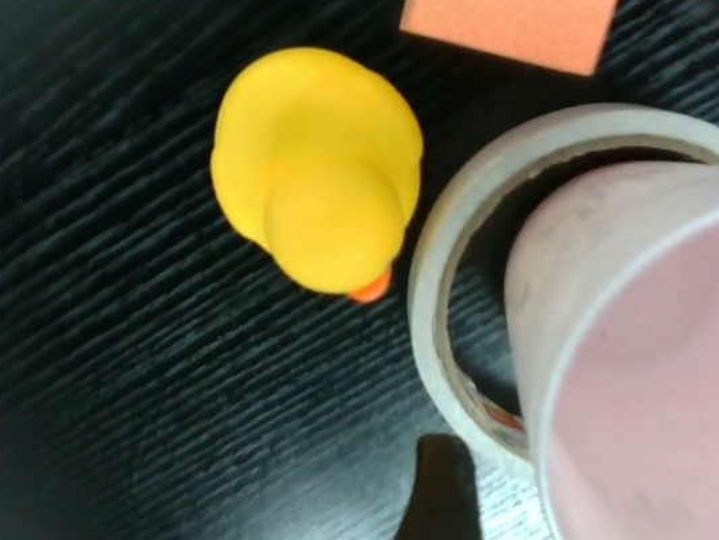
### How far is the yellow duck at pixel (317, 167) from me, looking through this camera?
17.8 centimeters

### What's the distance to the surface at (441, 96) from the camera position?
20.3 centimeters

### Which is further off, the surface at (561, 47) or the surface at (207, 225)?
the surface at (207, 225)

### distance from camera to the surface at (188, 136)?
20.5 centimeters

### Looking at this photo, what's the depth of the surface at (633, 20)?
20.1 centimeters

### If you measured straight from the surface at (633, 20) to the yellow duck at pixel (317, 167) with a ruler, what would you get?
8.7 centimeters

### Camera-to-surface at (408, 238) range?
21.0 centimeters

